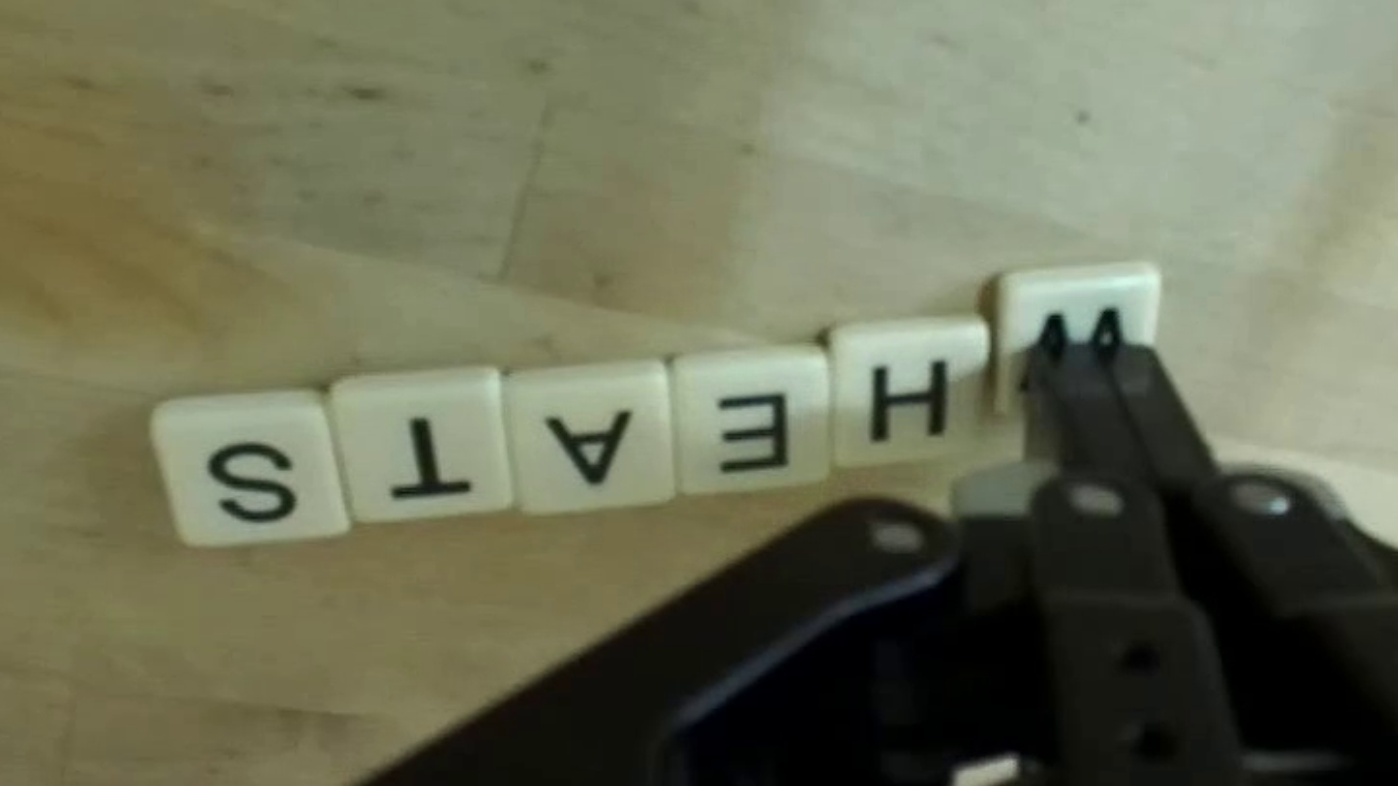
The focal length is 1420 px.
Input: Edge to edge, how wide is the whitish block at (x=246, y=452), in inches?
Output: around 0.7 inches
